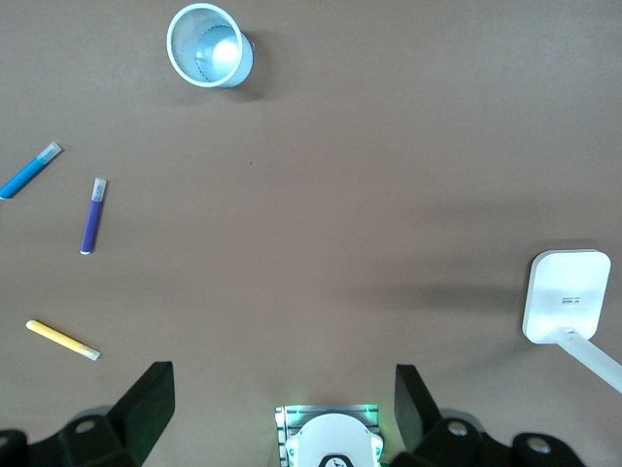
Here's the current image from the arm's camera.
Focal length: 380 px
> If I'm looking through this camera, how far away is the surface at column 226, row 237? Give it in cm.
Roughly 62 cm from the viewpoint.
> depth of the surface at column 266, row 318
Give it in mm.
662 mm or so.
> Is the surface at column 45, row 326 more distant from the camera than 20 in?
Yes
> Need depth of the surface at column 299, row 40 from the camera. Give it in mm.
About 525 mm.
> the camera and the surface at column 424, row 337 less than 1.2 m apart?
Yes
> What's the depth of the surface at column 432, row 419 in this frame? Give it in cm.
The camera is 11 cm from the surface at column 432, row 419.
